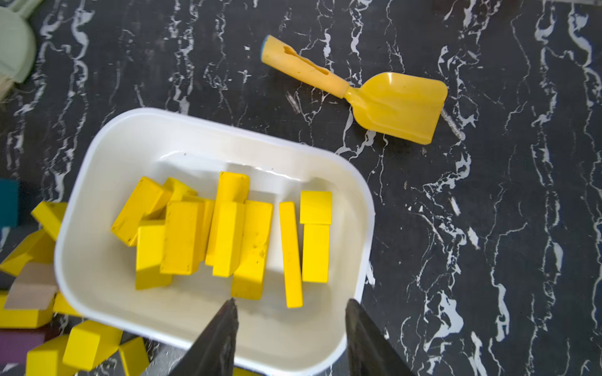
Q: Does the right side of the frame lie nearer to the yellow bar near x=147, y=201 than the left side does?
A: No.
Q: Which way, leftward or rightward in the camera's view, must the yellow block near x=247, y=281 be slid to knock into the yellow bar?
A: Leftward.
